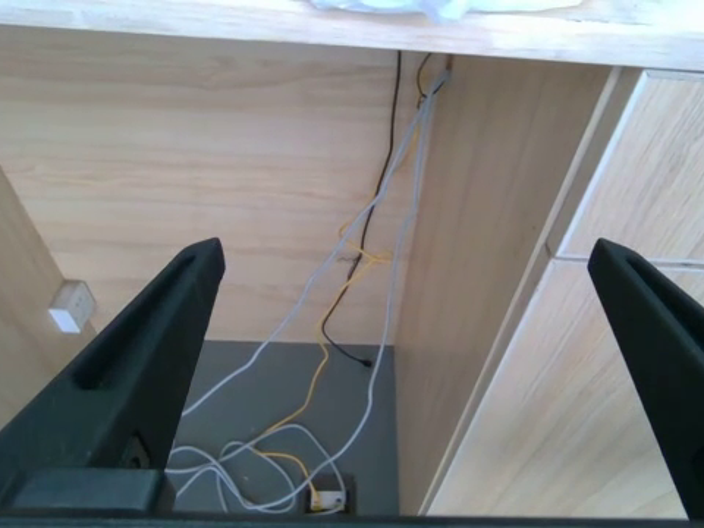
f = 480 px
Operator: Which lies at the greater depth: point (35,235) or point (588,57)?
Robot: Out of point (35,235) and point (588,57), the one further from the camera is point (35,235).
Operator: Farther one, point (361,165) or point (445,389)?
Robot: Of point (361,165) and point (445,389), the more remote from the camera is point (361,165).
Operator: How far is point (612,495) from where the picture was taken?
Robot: From the lens, point (612,495) is about 68.0cm away.
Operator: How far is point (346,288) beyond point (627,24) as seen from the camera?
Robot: Relative to point (627,24), point (346,288) is further back by 87.4cm.
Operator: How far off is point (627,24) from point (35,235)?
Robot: The direct distance between point (35,235) and point (627,24) works out to 109.3cm.
